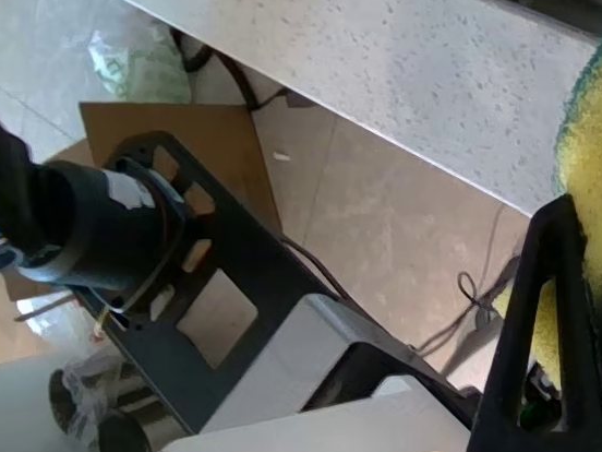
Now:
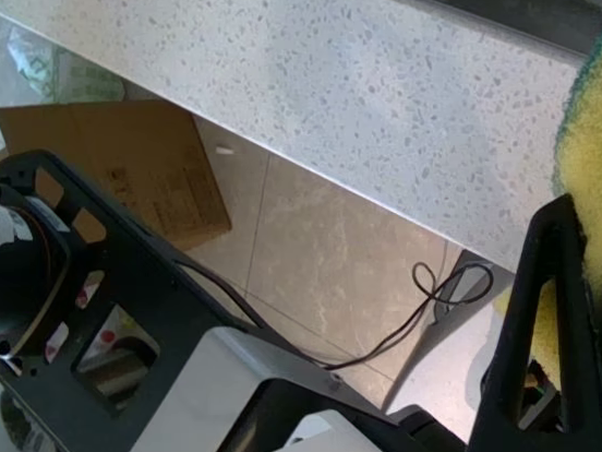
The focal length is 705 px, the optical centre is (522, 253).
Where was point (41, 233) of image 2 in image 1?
[161, 202]
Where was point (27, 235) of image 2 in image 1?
[150, 202]
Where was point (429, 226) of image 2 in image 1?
[516, 213]
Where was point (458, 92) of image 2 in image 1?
[558, 91]
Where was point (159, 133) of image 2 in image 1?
[223, 136]
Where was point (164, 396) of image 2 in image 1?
[258, 354]
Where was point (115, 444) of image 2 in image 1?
[210, 395]
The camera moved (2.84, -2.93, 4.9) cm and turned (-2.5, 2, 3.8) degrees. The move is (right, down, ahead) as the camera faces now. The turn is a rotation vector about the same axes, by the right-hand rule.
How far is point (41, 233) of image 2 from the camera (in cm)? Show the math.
In image 1: (161, 202)
Lens distortion: small
Without the rotation = (161, 202) rotated by (2.5, -2, -3.8) degrees = (124, 195)
Shift in x = 124 - 41 = 83 px
Pixels from centre = 124 - 522 = -398 px
Depth = (focal length * move right - pixels from centre * move ahead) / shift = (705 * 2.84 - (-398) * 4.9) / 83 = (2002.2 - (-1950.2)) / 83 = 3952.4 / 83 = 47.6 cm
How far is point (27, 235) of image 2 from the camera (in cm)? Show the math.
In image 1: (150, 202)
Lens distortion: small
Without the rotation = (150, 202) rotated by (2.5, -2, -3.8) degrees = (113, 196)
Shift in x = 113 - 27 = 86 px
Pixels from centre = 113 - 522 = -409 px
Depth = (focal length * move right - pixels from centre * move ahead) / shift = (705 * 2.84 - (-409) * 4.9) / 86 = (2002.2 - (-2004.1)) / 86 = 4006.3 / 86 = 46.6 cm
